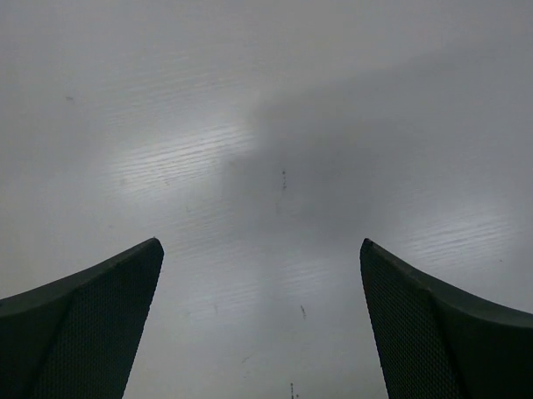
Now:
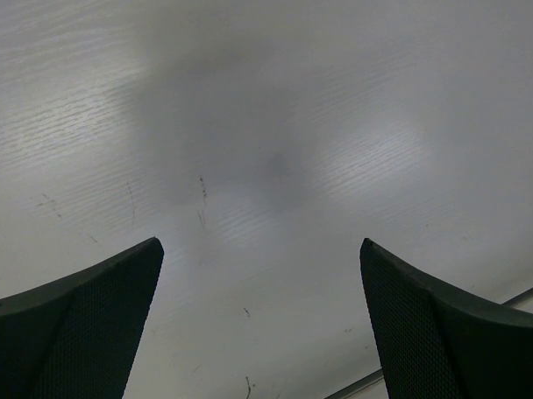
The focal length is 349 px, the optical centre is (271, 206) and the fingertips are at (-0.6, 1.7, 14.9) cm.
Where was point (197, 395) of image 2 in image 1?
[242, 390]
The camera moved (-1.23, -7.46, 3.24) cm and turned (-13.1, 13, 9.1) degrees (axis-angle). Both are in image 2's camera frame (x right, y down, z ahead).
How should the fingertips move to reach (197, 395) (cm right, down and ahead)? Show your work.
Match in image 1: (242, 390)
Lens distortion: small
Corrected for the turn = (242, 390) rotated by (13.1, -13, -9.1) degrees = (188, 310)
Shift in y = 310 - 395 = -85 px
Pixels from centre = 310 - 206 = 104 px
Depth = (focal length · move down - pixels from centre · move ahead) / shift = (349 · (-7.46) - 104 · 3.24) / (-85) = (-2603.54 - 336.96) / (-85) = -2940.5 / (-85) = 34.6 cm
Right of the camera ≈ -7.4 cm
Down from the camera ≈ 19.0 cm
Offset = (right, down, depth) - fingertips = (-7.4, 19.0, 34.6) - (-0.6, 1.7, 14.9) = (-6.8, 17.3, 19.7) cm
Between the fingers? no
